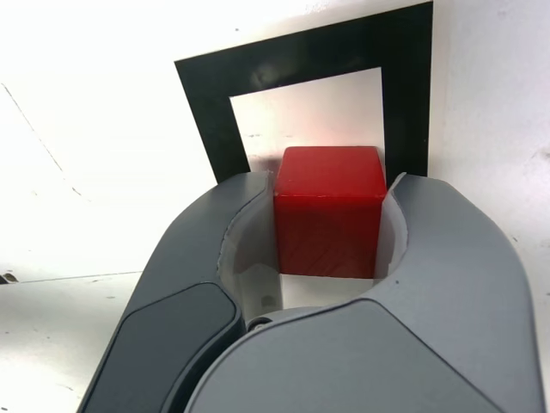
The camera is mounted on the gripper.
Q1. From this vantage point, how far off is the spot at pixel (39,142)?
A1. 16.1 cm

Q2. From this vantage point, how far off is the red cube at (330,206)?
A2. 11.5 cm

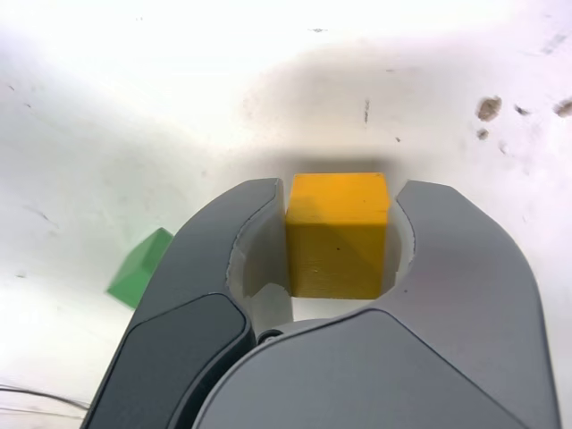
Q3. From this vantage point, how far off is the spot at pixel (334,93)?
A3. 18.4 cm

Q4. From this vantage point, how far off is the spot at pixel (155,69)?
A4. 18.2 cm

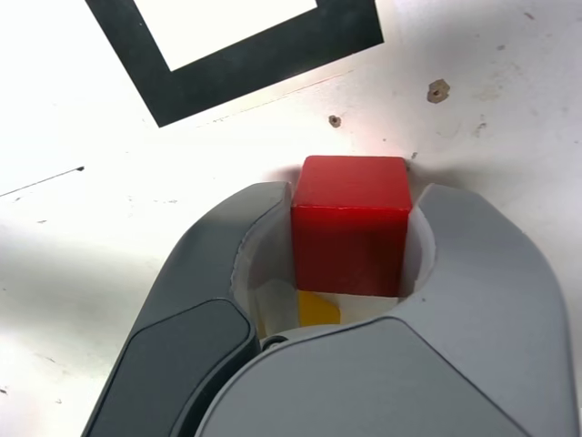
Q5. From this vantage point, how far off is the small yellow cube at (318,309)?
A5. 19.1 cm

Q6. From this vantage point, how far off is the spot at pixel (167,99)?
A6. 14.7 cm

